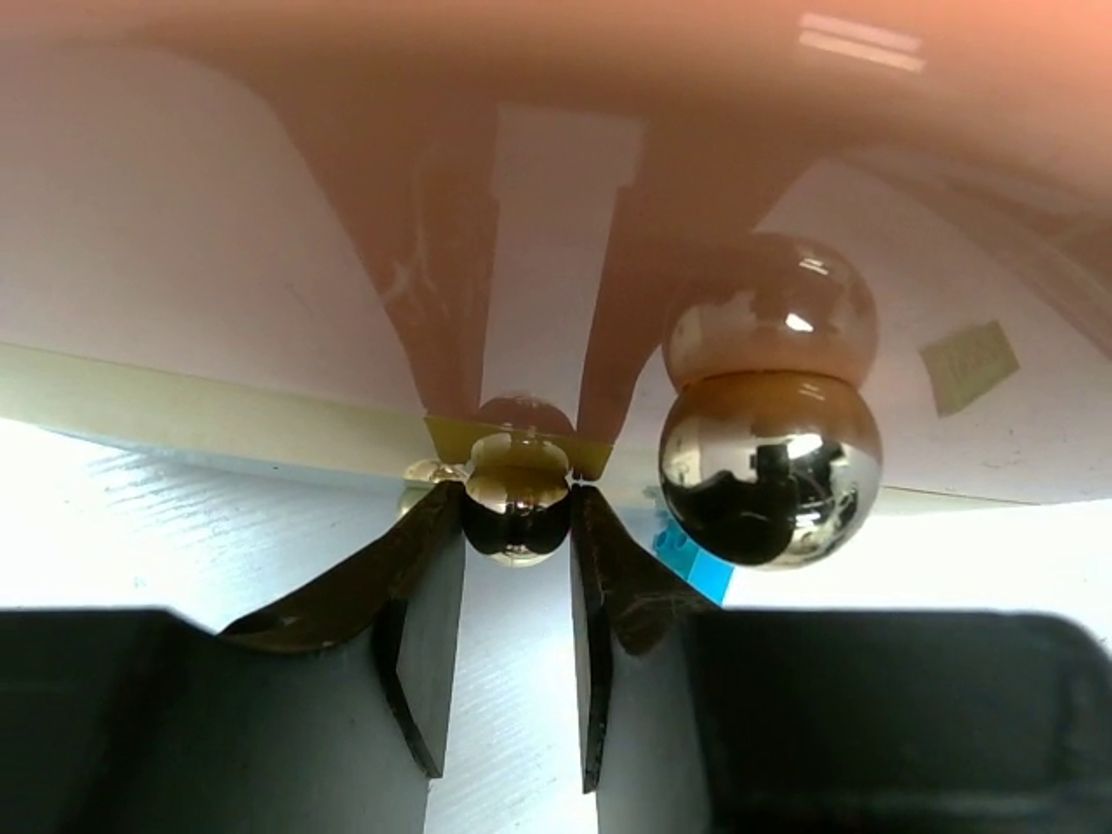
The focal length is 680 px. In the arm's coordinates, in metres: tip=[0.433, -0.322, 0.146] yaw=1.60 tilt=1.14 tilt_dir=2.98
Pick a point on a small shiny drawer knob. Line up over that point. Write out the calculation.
Small shiny drawer knob: pixel (516, 496)
Where the gripper would land: (518, 500)
Offset right in the picture ≈ -0.005 m
Offset up in the picture ≈ -0.001 m
Picture right, in the arm's axes = (cos(yaw), sin(yaw)) = (cos(1.60), sin(1.60)) = (-0.029, 1.000)
Picture up, in the arm's axes = (-sin(yaw), cos(yaw)) = (-1.000, -0.029)
Move = offset right × picture right + offset up × picture up = -0.005 × (-0.029, 1.000) + (-0.001) × (-1.000, -0.029) = (0.001, -0.005) m
Target = tip + move = (0.433, -0.322) + (0.001, -0.005) = (0.434, -0.327) m
Length of the move = √(0.001² + (-0.005)²) = 0.005 m
Already lined up (within 0.02 m)? 0.005 < 0.02, so yes
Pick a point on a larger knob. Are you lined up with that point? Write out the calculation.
Larger knob: pixel (770, 466)
Where the gripper would land: (518, 500)
Offset right in the picture ≈ 0.002 m
Offset up in the picture ≈ -0.004 m
Picture right, in the arm's axes = (cos(yaw), sin(yaw)) = (cos(1.60), sin(1.60)) = (-0.029, 1.000)
Picture up, in the arm's axes = (-sin(yaw), cos(yaw)) = (-1.000, -0.029)
Move = offset right × picture right + offset up × picture up = 0.002 × (-0.029, 1.000) + (-0.004) × (-1.000, -0.029) = (0.004, 0.002) m
Target = tip + move = (0.433, -0.322) + (0.004, 0.002) = (0.437, -0.320) m
Length of the move = √(0.004² + 0.002²) = 0.004 m
Lined up (within 0.02 m)? 0.004 < 0.02, so yes
